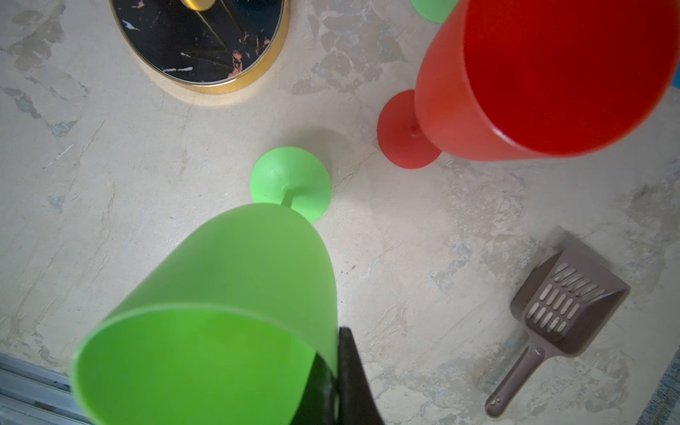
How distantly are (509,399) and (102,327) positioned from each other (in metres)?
0.37

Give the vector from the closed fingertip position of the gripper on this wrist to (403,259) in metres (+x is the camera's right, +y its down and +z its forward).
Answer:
(0.076, 0.001, 0.173)

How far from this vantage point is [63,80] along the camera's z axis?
233 mm

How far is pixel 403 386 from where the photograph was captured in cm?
28.6

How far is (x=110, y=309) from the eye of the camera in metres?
0.26

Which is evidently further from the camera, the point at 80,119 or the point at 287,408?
the point at 80,119

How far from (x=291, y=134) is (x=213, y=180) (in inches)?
3.68

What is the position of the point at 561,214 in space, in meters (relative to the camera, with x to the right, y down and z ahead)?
(0.252, 0.005, 0.267)

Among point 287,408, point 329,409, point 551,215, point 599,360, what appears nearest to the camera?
point 329,409

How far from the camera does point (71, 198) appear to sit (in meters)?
0.25

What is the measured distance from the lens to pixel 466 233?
0.873ft

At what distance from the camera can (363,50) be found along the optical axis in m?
0.24

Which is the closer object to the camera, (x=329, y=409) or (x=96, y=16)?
(x=329, y=409)

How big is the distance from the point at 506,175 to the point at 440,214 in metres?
0.08

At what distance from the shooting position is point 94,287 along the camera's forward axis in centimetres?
25.8

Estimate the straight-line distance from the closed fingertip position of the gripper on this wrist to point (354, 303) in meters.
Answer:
0.18

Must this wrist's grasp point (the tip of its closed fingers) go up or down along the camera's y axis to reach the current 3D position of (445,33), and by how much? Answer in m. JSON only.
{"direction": "up", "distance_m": 0.117}

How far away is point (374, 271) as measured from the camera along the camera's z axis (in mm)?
267

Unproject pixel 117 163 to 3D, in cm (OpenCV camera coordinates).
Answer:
(-22.3, -4.5, 24.4)

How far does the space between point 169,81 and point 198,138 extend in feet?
0.19

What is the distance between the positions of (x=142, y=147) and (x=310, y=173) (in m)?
0.17

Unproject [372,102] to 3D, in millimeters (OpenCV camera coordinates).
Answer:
(37, -103, 246)

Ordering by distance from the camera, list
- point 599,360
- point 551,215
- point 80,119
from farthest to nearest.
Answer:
point 599,360, point 551,215, point 80,119

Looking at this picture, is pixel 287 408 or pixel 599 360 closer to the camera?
pixel 287 408

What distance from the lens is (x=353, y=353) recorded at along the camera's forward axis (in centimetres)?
7.9

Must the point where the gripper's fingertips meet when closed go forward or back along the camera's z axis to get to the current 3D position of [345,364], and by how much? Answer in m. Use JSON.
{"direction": "back", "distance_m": 0.020}

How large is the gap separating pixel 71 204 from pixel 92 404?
0.27 meters
